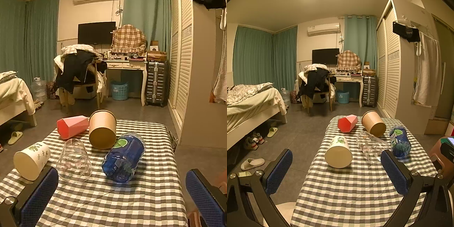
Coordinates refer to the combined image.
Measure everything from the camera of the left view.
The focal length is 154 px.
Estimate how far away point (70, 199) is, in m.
0.253
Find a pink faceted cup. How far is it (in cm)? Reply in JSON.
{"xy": [73, 126], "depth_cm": 44.1}
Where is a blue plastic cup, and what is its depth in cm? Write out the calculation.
Pixel: (124, 157)
Opposite edges: (111, 149), (137, 165)
Apparent size = sqrt((137 - 111)**2 + (165 - 149)**2) = 31 px
True size ~ 6.2 cm
Depth = focal length * true size / apparent size = 154 * 6.2 / 31 = 30.8 cm
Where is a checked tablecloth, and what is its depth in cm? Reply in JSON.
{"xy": [112, 218], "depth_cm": 22.1}
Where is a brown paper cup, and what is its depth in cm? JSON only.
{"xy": [103, 129], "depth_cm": 39.0}
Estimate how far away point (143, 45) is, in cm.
235.4
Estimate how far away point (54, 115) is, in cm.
199.7
